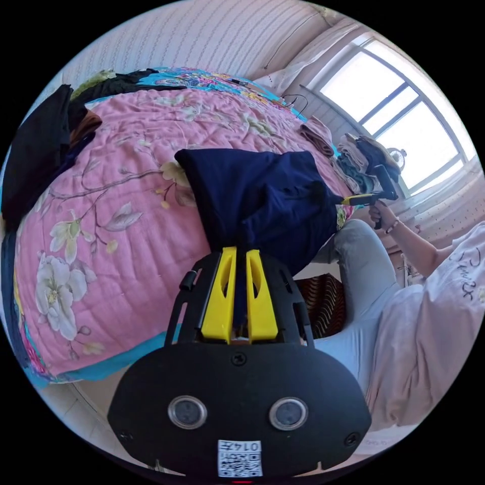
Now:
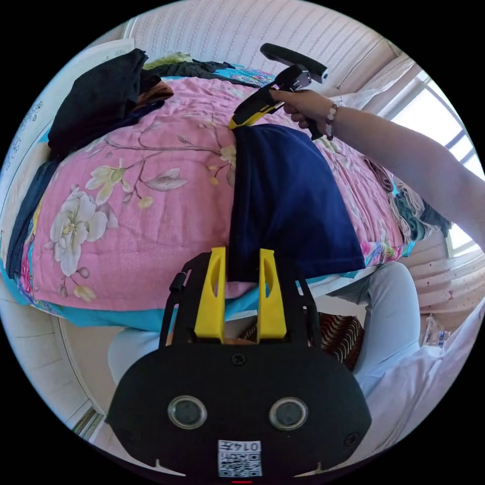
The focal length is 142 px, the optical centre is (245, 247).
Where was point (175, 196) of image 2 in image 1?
[135, 231]
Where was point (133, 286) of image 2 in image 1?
[132, 324]
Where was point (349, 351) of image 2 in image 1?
[334, 303]
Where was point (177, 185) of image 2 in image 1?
[134, 220]
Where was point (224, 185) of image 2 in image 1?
[176, 206]
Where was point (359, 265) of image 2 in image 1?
moved
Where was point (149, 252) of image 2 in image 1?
[133, 289]
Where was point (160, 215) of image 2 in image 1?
[129, 254]
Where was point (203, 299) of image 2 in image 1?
moved
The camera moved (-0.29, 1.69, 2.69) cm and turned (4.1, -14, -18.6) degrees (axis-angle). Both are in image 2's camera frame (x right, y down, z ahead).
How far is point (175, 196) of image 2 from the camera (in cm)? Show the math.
In image 1: (135, 231)
Lens distortion: too large to triangulate
Depth by eye ≈ 16.6 cm
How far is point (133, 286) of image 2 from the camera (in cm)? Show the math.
In image 1: (132, 324)
Lens distortion: too large to triangulate
Depth by eye ≈ 13.4 cm
